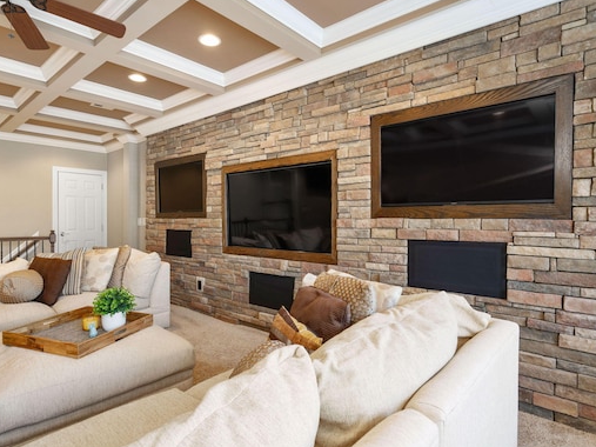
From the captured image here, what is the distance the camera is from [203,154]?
4.36 meters

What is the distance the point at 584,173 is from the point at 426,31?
139 cm

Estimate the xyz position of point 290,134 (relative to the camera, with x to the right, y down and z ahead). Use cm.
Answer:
(-8, -88, 348)

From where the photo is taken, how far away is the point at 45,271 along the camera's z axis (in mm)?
3202

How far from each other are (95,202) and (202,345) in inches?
176

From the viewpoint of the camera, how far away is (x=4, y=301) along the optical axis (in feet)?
9.38

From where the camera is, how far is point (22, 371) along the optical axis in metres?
1.62

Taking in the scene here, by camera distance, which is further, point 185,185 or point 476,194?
point 185,185

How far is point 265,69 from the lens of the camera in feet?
11.1

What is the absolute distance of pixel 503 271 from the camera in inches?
95.5

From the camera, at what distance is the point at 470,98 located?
2522 millimetres

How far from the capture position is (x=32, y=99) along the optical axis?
12.6ft

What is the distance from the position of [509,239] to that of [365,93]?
1556 mm

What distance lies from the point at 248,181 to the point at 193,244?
127 centimetres

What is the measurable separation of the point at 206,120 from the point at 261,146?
109 cm

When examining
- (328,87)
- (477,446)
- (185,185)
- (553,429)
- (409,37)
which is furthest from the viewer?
(185,185)

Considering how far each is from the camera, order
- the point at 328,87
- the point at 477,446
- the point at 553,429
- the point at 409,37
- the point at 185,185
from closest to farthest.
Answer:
the point at 477,446 → the point at 553,429 → the point at 409,37 → the point at 328,87 → the point at 185,185

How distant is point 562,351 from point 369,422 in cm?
198

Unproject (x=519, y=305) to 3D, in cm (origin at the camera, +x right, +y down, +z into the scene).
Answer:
(140, 52, 237)

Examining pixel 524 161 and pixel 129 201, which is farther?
pixel 129 201

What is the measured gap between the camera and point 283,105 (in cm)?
354

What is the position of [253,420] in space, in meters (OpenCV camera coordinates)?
(-0.09, 0.39, 0.69)

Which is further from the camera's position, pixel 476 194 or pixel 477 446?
pixel 476 194
